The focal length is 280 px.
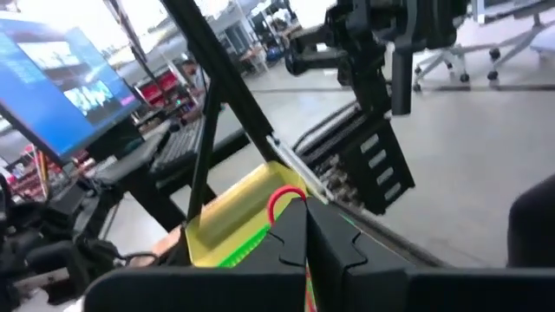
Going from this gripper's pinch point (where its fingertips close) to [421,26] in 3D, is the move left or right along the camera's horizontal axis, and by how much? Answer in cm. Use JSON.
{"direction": "right", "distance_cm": 17.1}

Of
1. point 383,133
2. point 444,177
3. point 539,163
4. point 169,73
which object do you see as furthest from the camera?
point 169,73

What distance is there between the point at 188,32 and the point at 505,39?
2.694 metres

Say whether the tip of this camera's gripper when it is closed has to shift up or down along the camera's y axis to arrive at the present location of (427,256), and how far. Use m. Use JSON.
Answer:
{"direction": "down", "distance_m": 0.076}

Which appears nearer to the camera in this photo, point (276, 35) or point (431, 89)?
point (431, 89)

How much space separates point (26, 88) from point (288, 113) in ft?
10.398

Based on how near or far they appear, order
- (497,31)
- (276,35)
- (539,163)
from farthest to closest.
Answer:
(276,35), (497,31), (539,163)

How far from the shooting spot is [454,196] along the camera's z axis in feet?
4.434

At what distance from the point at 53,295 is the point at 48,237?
14.4 centimetres

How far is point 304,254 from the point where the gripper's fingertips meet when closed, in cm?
4.5

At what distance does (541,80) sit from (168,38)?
4.438m

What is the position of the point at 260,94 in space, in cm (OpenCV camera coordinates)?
(-36.7, -120.5, 531.7)

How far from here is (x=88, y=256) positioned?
0.413m

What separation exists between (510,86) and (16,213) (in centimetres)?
246.2

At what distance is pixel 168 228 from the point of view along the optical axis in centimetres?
85.5

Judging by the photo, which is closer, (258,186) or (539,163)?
(258,186)

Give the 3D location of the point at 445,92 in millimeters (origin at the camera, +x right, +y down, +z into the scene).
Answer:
(1325, -532, 2234)

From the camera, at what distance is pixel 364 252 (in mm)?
64

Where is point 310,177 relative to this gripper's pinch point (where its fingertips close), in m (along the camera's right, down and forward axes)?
(0.036, 0.010, 0.323)

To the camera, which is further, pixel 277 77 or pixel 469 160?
pixel 277 77

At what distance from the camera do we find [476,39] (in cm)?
243.7

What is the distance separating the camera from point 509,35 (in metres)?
2.172

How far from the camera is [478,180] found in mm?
1353

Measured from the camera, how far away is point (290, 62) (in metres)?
0.731

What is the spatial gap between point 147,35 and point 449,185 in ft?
14.645

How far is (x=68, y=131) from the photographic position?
751 mm

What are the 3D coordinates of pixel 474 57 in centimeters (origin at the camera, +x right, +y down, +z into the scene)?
(171.1, -88.8, 244.1)
